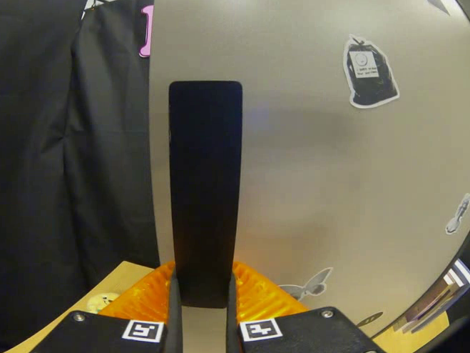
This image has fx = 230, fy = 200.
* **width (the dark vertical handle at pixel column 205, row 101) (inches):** 1
